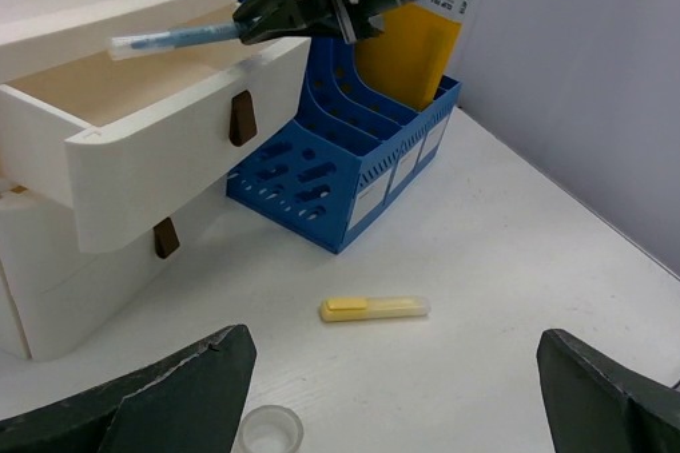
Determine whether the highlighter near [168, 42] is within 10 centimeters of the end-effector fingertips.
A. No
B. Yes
A.
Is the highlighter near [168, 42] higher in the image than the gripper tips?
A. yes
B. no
A.
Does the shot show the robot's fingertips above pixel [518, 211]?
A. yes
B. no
B.
